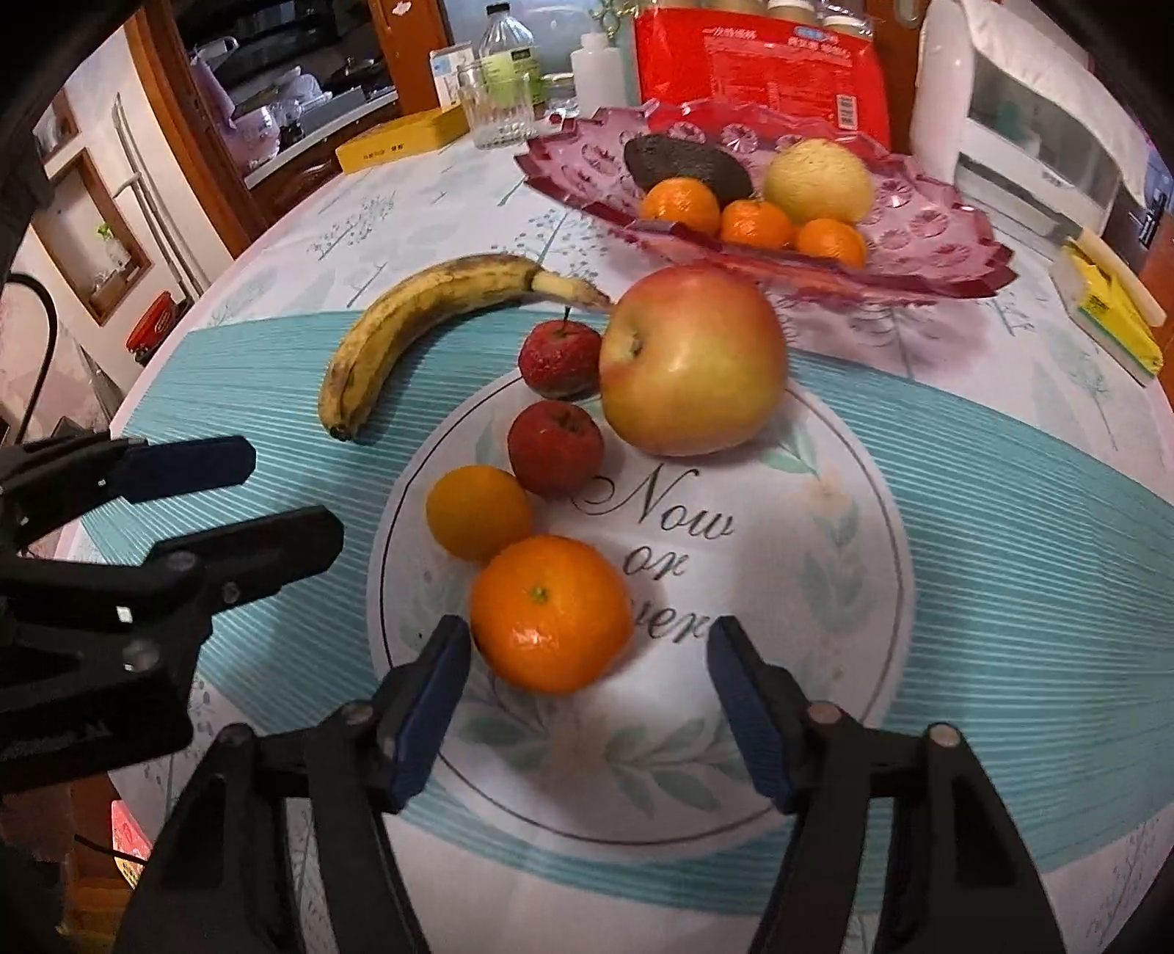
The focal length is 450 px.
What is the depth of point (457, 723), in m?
0.128
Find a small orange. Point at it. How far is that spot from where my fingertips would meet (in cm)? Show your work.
Where the fingertips would meet: at (592, 628), depth ≈ 12.9 cm
Small orange: at (479, 511), depth ≈ 13.3 cm
Forward = object depth - fingertip depth = 13.3 - 12.9 = 0.4 cm
Right of the fingertips ≈ -3.4 cm
Down from the fingertips ≈ -3.4 cm
Straight-line distance = √(forward² + right² + down²) = √(0.4² + (-3.4)² + (-3.4)²) = 4.8 cm
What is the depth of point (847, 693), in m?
0.118
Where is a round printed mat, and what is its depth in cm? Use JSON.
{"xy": [829, 638], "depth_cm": 12.8}
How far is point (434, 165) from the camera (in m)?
0.378
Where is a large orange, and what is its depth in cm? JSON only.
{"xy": [549, 613], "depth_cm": 10.8}
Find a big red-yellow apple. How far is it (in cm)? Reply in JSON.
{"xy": [692, 360], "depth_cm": 11.9}
